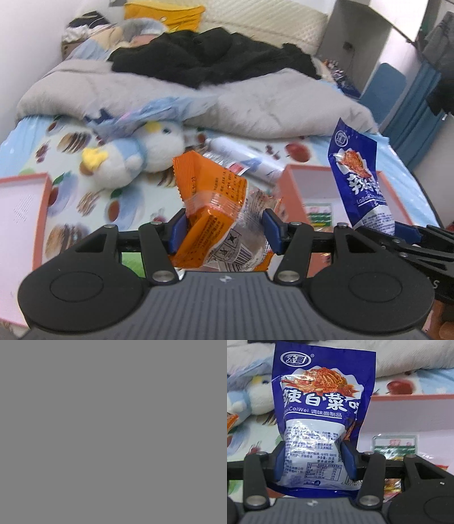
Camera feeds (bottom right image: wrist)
Input: How far off is the point at (333, 426) from whoever took this picture?
Output: Roughly 141 millimetres from the viewpoint.
Input: Find the real distance, not the image one, between the blue snack bag at pixel (320, 404) and the point at (440, 438).
Output: It comes to 403 millimetres.
Input: Tell me the distance from the viewpoint to the point at (384, 362).
Output: It's about 582 millimetres away.
Input: Range to the blue snack bag at pixel (320, 404)?
Output: It's about 152 millimetres away.
Input: What distance is the point at (278, 463) from the camera at?
Output: Somewhere near 99 millimetres.
Input: distance from camera to the point at (266, 386)?
Output: It's about 493 millimetres away.
Input: What depth would a depth sensor at the camera report for the point at (440, 438)?
Output: Its depth is about 446 millimetres.
Input: The point at (437, 431) closer than 1000 millimetres to the lens? (Y/N)
Output: Y.
